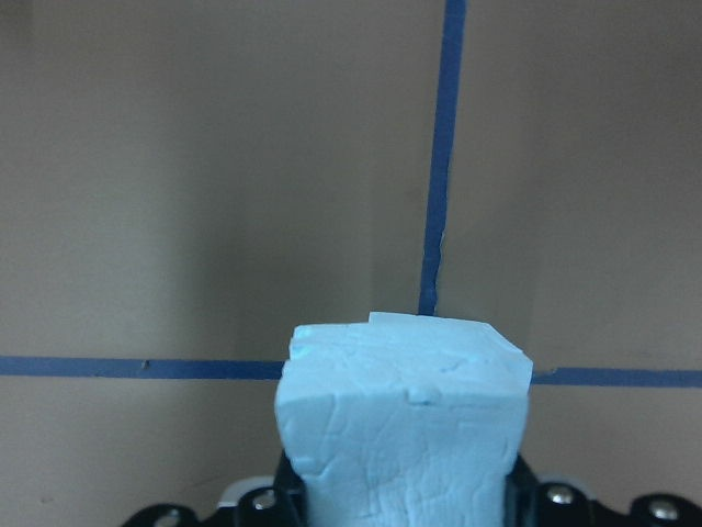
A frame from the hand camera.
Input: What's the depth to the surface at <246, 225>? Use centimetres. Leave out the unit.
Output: 24.4
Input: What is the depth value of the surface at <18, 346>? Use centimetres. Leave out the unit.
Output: 24.8
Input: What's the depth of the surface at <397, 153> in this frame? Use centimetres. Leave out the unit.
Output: 24.2
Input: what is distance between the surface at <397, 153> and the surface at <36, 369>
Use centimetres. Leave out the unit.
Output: 20.6
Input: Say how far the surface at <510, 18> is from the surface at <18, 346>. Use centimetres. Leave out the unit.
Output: 28.3
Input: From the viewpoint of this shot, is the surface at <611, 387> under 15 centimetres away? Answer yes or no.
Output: No
